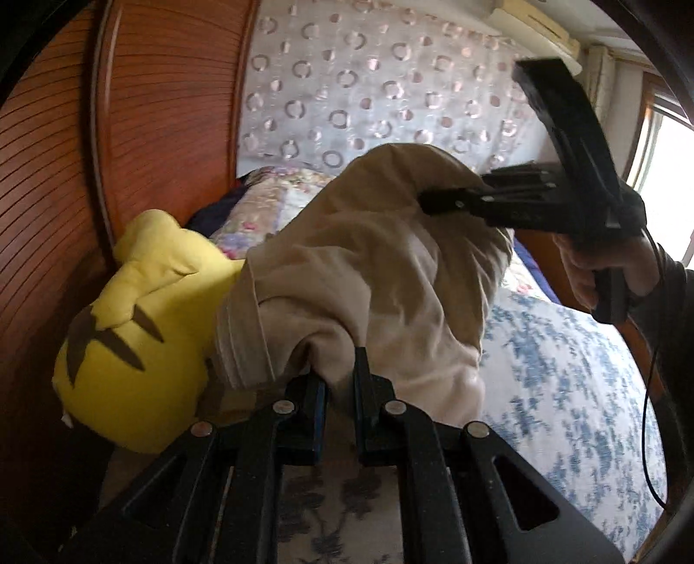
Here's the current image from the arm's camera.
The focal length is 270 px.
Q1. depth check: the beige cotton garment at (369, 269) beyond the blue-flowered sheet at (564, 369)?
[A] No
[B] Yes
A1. [A] No

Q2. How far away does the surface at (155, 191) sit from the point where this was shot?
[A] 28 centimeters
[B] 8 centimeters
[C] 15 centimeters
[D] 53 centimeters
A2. [D] 53 centimeters

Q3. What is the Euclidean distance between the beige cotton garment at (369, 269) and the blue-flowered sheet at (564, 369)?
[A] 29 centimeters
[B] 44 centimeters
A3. [A] 29 centimeters

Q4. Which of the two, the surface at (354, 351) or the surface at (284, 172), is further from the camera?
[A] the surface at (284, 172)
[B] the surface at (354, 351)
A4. [A] the surface at (284, 172)

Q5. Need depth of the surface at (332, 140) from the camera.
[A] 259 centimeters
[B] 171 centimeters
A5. [B] 171 centimeters

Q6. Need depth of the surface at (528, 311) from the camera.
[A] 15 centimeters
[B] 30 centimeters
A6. [B] 30 centimeters

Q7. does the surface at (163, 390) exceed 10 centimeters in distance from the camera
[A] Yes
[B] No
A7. [A] Yes

